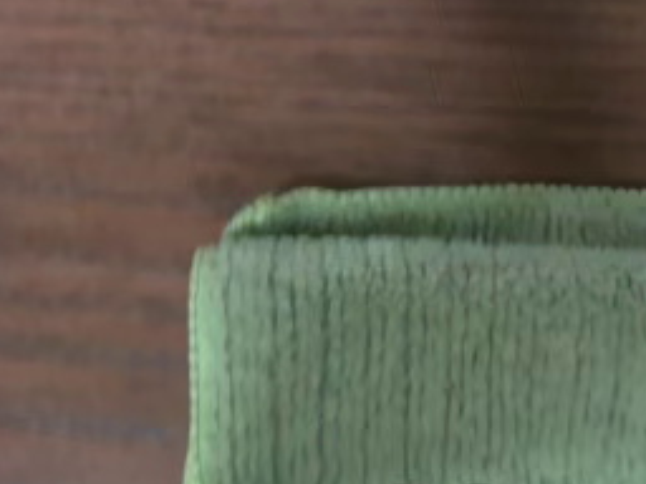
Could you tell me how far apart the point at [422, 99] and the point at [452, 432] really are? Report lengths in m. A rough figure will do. around 0.07 meters
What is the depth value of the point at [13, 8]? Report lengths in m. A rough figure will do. around 0.18 meters
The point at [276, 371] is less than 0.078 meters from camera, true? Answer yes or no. no
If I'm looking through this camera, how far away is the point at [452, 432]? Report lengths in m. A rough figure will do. around 0.16 meters
